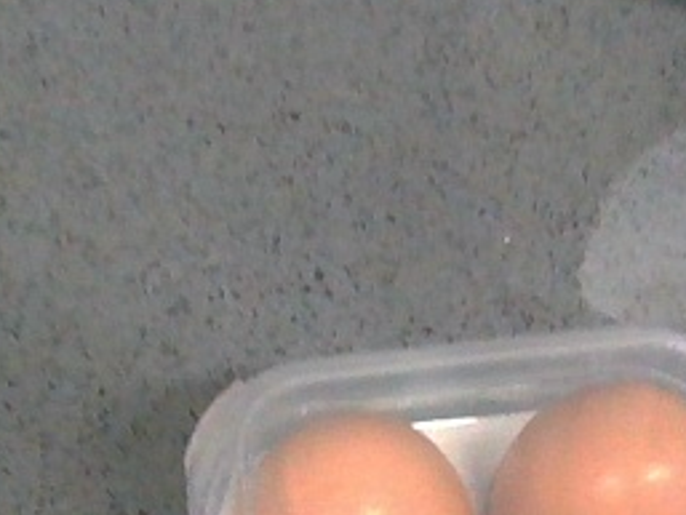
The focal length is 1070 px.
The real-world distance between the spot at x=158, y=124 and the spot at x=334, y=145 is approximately 4.8 centimeters.
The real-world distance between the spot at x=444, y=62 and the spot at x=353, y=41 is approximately 2.8 centimeters.
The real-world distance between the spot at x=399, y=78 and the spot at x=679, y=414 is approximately 16.8 centimeters.
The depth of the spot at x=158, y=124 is 29.9 centimeters.
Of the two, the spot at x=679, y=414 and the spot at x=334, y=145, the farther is the spot at x=334, y=145.
